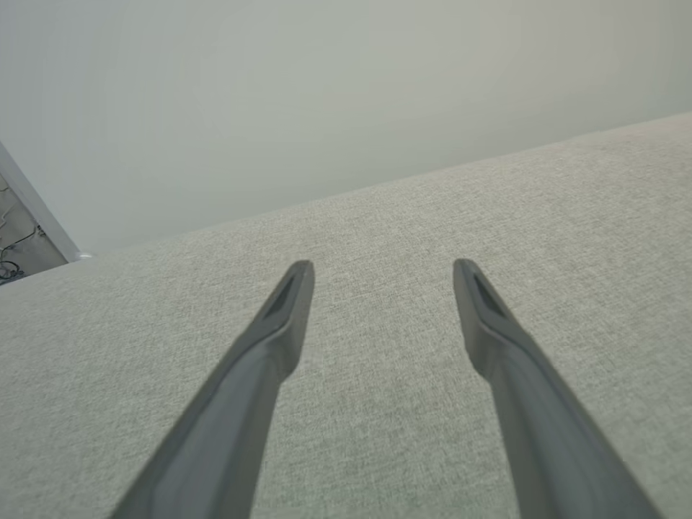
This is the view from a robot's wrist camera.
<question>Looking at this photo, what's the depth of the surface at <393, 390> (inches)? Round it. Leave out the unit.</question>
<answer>6</answer>
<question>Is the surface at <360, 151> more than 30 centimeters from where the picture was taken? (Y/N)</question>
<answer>Y.</answer>
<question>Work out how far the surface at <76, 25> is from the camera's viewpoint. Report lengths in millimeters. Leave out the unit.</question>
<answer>409</answer>
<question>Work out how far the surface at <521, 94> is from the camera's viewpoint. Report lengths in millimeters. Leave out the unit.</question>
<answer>532</answer>
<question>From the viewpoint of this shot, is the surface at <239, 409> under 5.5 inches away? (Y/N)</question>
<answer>Y.</answer>
